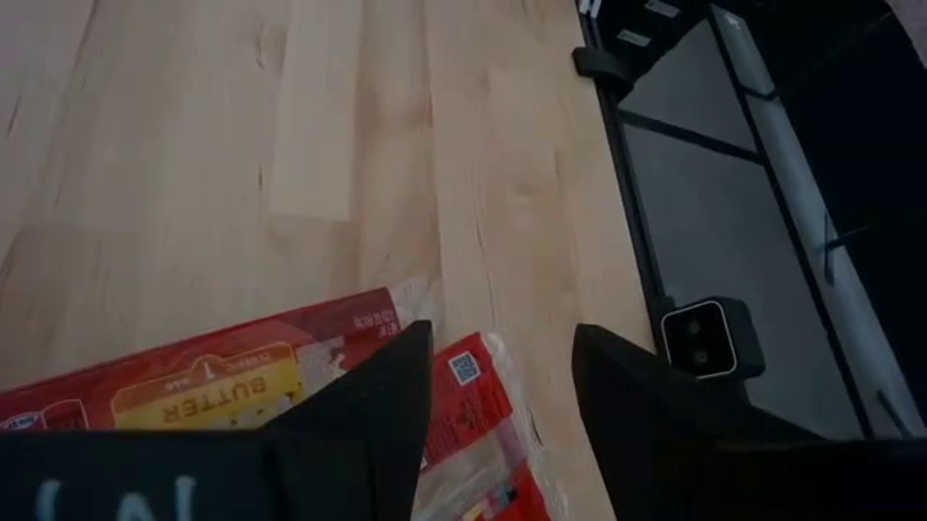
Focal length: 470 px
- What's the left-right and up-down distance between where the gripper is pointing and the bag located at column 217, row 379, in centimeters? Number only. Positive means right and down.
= (-10.4, +4.5)
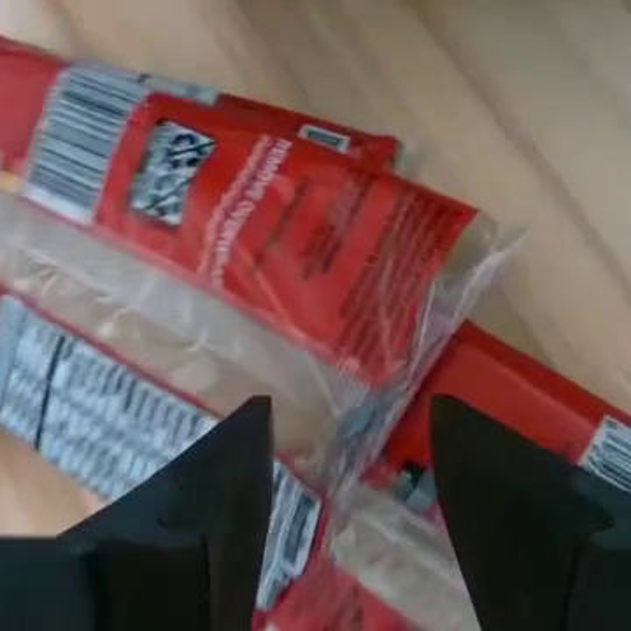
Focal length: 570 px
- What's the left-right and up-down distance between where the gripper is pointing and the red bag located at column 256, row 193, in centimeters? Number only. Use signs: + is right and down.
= (-2.1, -3.7)
